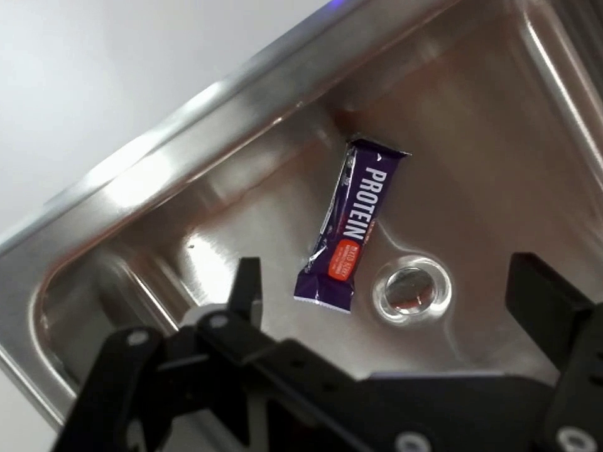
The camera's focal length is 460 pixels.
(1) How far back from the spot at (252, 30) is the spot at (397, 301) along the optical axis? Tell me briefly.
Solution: Roughly 6.0 cm farther from the camera.
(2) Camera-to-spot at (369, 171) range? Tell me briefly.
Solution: Roughly 35.1 cm.
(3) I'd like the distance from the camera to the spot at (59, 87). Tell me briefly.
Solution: The spot at (59, 87) sits about 34.7 cm away.
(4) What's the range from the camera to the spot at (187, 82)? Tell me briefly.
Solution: It's about 34.2 cm away.
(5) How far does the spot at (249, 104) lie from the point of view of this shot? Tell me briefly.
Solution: Approximately 24.0 cm.
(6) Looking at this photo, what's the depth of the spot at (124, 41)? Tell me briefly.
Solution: Estimated at 33.8 cm.
